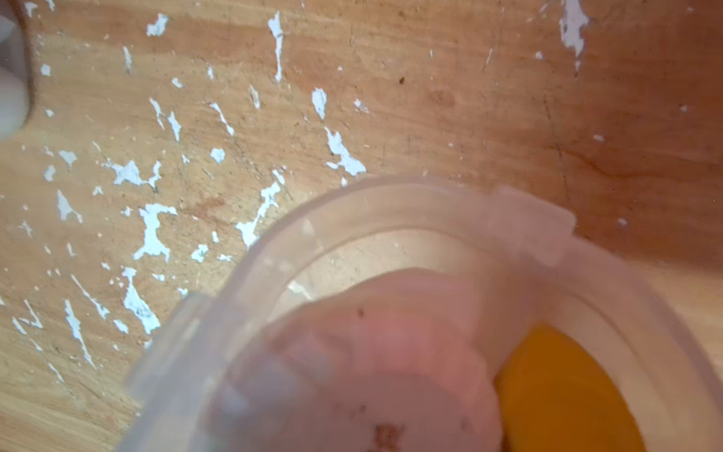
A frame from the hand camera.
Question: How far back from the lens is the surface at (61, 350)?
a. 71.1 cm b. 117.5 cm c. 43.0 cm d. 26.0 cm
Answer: d

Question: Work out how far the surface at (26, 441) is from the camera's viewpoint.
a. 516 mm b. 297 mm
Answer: b

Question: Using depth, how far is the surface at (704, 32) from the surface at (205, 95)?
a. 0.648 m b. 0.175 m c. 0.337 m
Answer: b

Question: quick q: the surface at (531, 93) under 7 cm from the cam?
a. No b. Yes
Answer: a

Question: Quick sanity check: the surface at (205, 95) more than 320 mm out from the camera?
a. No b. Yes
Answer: a

